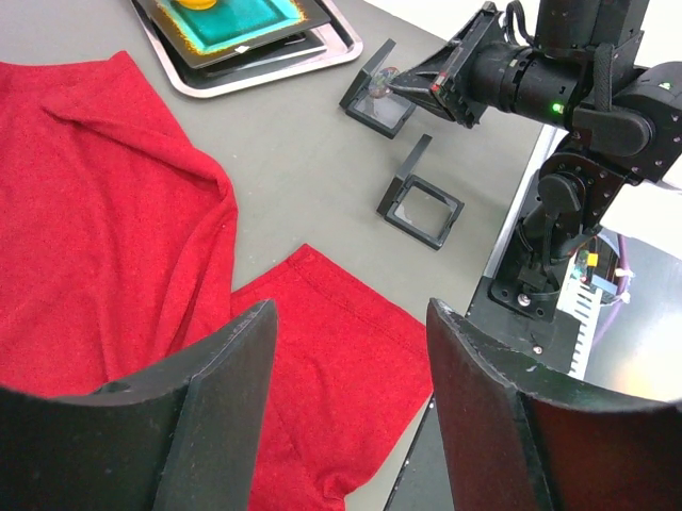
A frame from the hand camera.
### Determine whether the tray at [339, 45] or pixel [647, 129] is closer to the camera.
pixel [647, 129]

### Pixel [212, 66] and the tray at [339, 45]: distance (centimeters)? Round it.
18 centimeters

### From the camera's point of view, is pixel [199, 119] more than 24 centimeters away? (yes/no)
yes

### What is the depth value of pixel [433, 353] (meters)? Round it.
0.13 meters

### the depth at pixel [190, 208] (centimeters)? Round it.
42 centimeters

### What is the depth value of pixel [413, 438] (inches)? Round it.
14 inches

